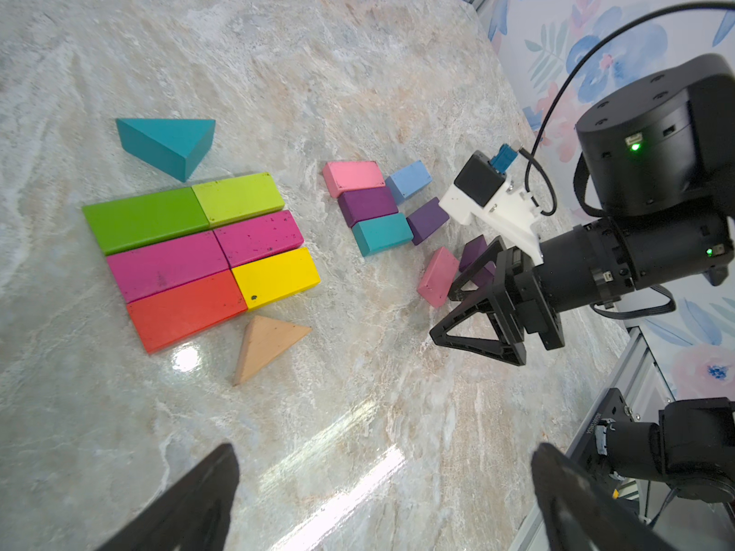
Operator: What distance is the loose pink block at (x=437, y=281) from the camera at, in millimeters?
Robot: Looks like 324 mm.
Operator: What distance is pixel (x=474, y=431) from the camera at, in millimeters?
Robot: Looks like 303 mm.
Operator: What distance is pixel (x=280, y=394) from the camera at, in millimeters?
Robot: Looks like 228 mm.
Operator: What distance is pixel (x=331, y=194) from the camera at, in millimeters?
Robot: Looks like 304 mm.
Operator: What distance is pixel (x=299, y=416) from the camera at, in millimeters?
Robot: Looks like 229 mm.
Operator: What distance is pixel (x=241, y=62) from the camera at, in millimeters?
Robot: Looks like 300 mm.
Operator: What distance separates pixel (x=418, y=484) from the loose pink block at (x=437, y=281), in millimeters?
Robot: Estimated: 176 mm.
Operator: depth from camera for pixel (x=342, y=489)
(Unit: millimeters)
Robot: About 228 mm.
